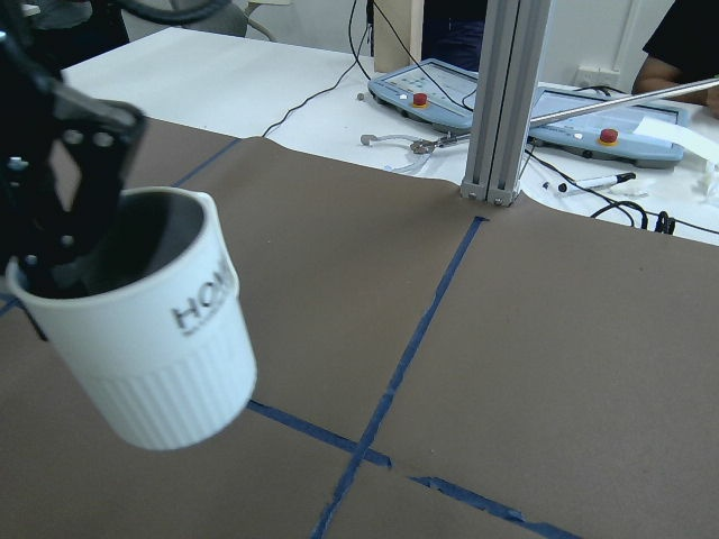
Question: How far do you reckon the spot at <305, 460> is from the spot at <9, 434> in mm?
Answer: Approximately 244mm.

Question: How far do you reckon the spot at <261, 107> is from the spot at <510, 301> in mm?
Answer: Approximately 818mm.

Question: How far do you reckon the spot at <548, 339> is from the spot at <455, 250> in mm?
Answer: Approximately 150mm.

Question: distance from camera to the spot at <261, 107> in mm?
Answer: Approximately 1146mm.

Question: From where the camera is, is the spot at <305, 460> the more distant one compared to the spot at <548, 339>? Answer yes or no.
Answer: No.

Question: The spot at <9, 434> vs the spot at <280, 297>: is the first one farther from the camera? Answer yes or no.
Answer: No.

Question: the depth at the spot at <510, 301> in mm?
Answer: Approximately 529mm.

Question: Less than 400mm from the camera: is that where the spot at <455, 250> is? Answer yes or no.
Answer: No.

